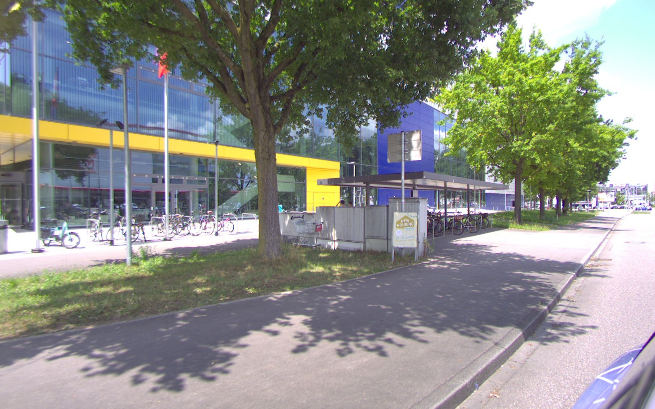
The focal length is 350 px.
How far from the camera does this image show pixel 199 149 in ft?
75.5

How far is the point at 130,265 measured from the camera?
8327 mm

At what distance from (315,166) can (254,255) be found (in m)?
26.1

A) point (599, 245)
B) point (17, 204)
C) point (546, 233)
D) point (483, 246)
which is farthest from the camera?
point (17, 204)

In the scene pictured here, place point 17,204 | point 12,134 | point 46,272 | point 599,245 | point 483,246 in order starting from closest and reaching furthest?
point 46,272 < point 483,246 < point 599,245 < point 12,134 < point 17,204

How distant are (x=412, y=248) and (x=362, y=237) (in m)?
1.67

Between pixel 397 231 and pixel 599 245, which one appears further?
pixel 599 245

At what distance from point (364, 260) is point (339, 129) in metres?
5.57

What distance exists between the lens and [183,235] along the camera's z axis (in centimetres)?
1552

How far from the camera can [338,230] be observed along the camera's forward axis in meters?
11.6

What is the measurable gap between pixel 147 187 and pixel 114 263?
1376 centimetres

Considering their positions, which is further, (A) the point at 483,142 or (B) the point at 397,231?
(A) the point at 483,142

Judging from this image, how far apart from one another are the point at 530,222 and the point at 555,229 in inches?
211

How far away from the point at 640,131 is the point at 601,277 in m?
21.5

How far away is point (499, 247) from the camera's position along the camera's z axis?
12.1 m

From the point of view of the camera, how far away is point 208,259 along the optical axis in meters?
9.25

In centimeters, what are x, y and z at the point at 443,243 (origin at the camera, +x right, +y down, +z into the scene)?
(427, 139, 1300)

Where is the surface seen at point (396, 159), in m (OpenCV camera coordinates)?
(1.85, -1.17, 9.48)

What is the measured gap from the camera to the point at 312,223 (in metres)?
12.2

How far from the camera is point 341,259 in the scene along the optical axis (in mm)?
9193

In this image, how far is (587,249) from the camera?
12002 millimetres

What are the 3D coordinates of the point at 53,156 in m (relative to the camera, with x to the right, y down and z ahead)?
(-21.04, -3.55, 26.85)

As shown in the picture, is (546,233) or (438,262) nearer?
(438,262)
